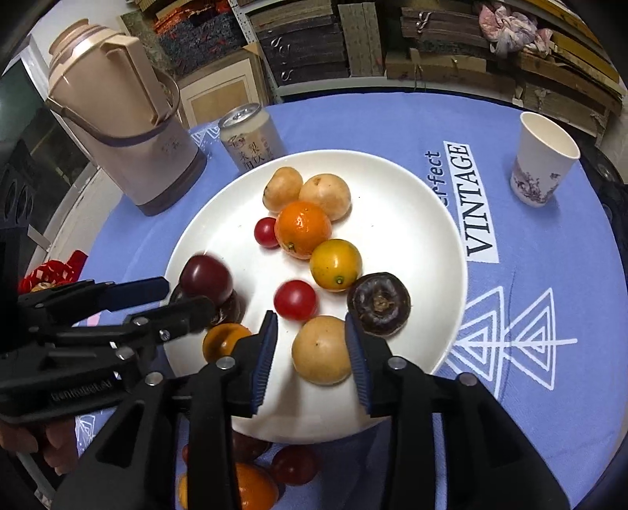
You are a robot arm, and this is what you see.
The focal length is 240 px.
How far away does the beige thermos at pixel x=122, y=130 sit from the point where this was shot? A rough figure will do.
roughly 8 inches
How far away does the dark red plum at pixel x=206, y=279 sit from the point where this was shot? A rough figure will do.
roughly 6 inches
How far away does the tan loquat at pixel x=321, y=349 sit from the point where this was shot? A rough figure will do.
roughly 5 inches
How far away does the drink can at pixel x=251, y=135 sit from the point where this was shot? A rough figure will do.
roughly 9 inches
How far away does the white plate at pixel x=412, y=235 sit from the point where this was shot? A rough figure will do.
roughly 7 inches
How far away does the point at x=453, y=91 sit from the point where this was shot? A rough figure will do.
roughly 30 inches
